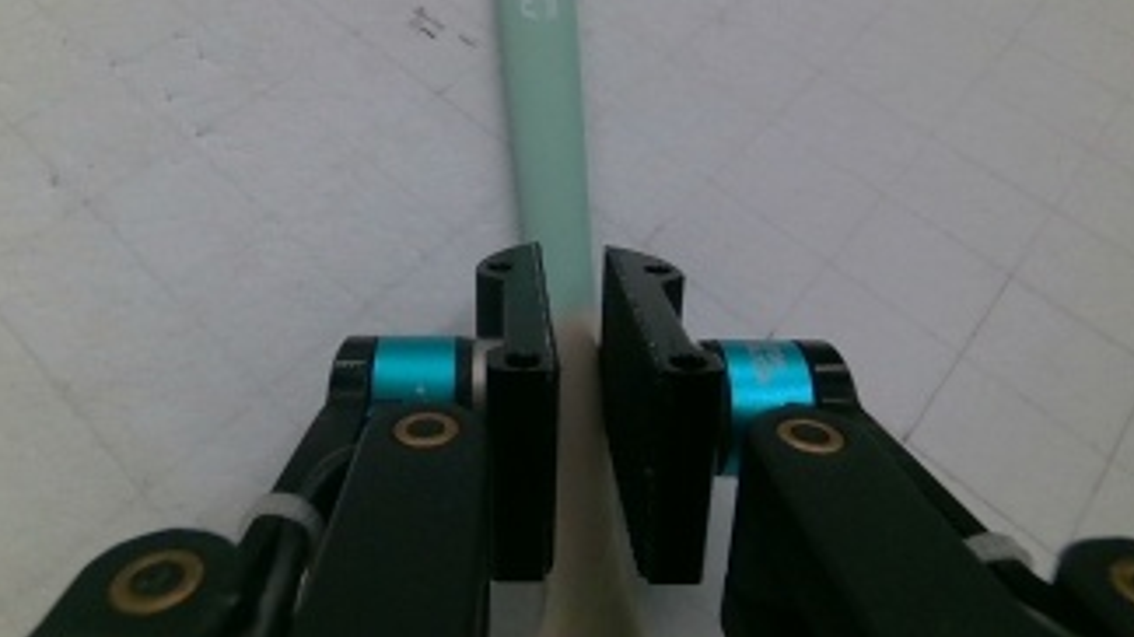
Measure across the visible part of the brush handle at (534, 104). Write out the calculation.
Physical size ≈ 1.3 cm
Endpoints: (508, 107), (582, 101)
Apparent size = √((582 − 508)² + (107 − 101)²) = 74 px
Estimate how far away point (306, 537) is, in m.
0.063
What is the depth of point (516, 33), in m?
0.145
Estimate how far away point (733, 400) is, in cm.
7.8
